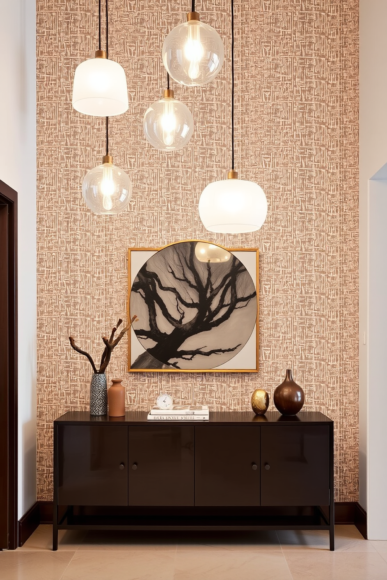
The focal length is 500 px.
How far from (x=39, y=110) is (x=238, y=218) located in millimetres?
2095

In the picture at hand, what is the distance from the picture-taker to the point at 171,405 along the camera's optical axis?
3.07 m

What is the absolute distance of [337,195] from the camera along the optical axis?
3.36 m

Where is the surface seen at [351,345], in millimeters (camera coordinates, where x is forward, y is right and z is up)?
(3326, 1042, -369)

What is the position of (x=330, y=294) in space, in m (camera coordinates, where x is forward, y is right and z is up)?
(3.34, 0.90, -0.03)

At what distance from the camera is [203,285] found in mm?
3316

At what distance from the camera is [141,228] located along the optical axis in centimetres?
336

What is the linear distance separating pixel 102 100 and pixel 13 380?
1765mm

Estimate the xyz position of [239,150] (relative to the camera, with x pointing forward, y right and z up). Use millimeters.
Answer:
(3371, 306, 931)

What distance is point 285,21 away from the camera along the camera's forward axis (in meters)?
3.39

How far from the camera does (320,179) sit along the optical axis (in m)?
3.36

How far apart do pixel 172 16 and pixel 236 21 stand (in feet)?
1.43

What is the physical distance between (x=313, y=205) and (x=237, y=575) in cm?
224

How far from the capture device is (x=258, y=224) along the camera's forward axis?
198 centimetres

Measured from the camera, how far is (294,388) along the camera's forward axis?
300 centimetres

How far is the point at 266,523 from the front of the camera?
116 inches

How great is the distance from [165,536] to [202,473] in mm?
520

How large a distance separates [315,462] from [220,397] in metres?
0.73
